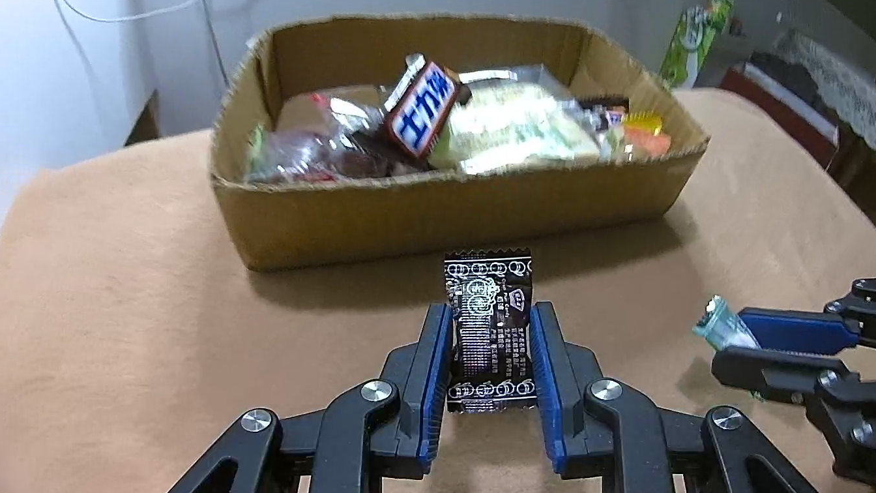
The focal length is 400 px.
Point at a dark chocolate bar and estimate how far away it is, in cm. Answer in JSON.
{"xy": [424, 113], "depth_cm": 16.5}
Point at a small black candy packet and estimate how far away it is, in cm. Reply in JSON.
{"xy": [489, 338], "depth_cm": 11.3}
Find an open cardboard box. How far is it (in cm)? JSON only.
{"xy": [433, 207], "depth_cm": 16.4}
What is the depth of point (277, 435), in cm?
6.1
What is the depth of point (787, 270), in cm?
23.2
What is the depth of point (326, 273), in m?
0.18
